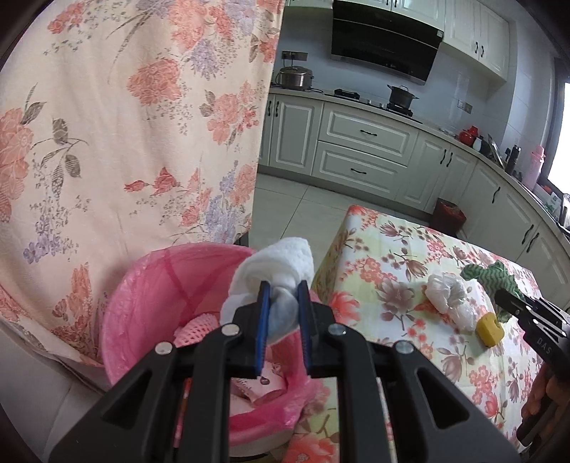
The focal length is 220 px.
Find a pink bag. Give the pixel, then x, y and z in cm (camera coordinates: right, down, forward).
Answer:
[157, 285], at (-17.2, 6.8, 25.7)

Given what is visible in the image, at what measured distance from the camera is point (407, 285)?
1.148ft

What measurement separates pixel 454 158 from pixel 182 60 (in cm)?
184.3

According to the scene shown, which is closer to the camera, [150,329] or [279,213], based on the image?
[150,329]

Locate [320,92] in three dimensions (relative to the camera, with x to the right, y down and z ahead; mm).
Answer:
(298, -1145, 1487)

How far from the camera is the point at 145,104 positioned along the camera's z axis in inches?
8.20

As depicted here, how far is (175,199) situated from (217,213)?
167mm

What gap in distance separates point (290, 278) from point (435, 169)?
1.82 metres

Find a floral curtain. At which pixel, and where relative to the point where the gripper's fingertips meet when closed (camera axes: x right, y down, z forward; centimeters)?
(125,124), offset (-20.0, -17.4, 6.7)

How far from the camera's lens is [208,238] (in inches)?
18.62

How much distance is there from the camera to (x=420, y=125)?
1232mm

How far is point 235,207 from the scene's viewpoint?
1.952ft

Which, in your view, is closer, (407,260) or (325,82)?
(407,260)

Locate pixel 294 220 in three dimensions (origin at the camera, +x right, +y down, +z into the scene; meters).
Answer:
(0.070, -0.099, 1.489)

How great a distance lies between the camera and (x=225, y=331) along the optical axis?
0.08 metres

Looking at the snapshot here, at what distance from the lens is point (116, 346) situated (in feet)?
0.52

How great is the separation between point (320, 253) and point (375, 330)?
3.304ft

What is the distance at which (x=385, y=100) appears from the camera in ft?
5.26

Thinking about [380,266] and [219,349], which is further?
[380,266]

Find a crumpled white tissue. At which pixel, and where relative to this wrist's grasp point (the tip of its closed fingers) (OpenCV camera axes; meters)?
(274, 270), offset (-0.005, -0.015, -0.008)
